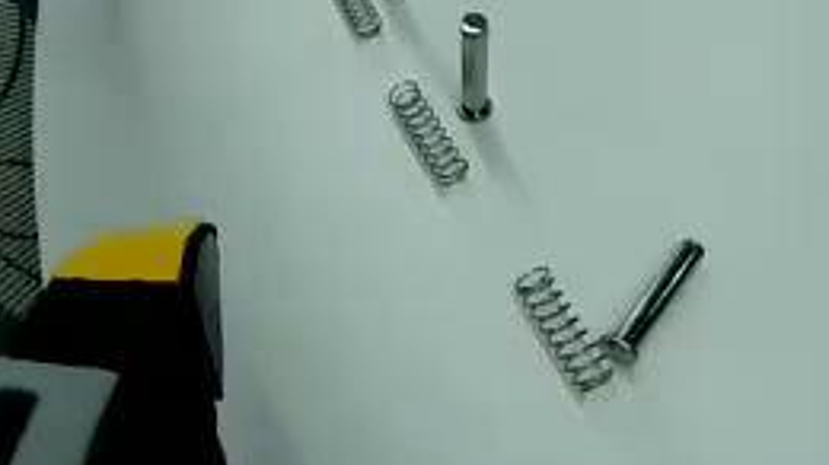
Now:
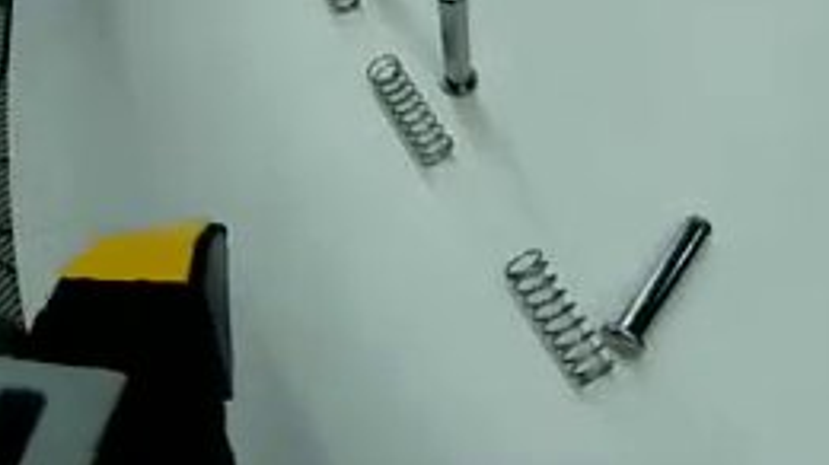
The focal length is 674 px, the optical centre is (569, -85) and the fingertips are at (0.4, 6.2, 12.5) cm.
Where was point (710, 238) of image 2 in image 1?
[702, 260]
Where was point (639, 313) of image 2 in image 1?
[633, 327]
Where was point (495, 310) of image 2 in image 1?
[503, 321]
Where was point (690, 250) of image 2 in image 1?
[683, 270]
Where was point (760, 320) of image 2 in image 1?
[747, 336]
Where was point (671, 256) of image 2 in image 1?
[665, 275]
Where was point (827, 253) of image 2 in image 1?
[813, 275]
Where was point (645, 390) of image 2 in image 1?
[639, 399]
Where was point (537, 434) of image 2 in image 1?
[538, 441]
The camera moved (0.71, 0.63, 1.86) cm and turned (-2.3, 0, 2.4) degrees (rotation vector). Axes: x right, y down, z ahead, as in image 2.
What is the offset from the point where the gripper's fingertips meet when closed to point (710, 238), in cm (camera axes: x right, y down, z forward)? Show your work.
Same point in image 1: (702, 260)
Lens distortion: too large to triangulate
Depth ≈ 23.2 cm
Right of the camera ≈ 5.4 cm
Down from the camera ≈ 12.3 cm
From the fingertips = (right, down, depth) - fingertips = (5.4, 12.3, 23.2) - (0.4, 6.2, 12.5) = (5.0, 6.1, 10.7) cm
Is that point where the fingertips would close? no
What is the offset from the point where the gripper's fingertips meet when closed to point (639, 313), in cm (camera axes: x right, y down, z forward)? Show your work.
Same point in image 1: (633, 327)
Lens distortion: too large to triangulate
Depth ≈ 20.1 cm
Right of the camera ≈ 2.4 cm
Down from the camera ≈ 13.6 cm
From the fingertips = (right, down, depth) - fingertips = (2.4, 13.6, 20.1) - (0.4, 6.2, 12.5) = (2.0, 7.4, 7.6) cm
Is that point where the fingertips would close? no
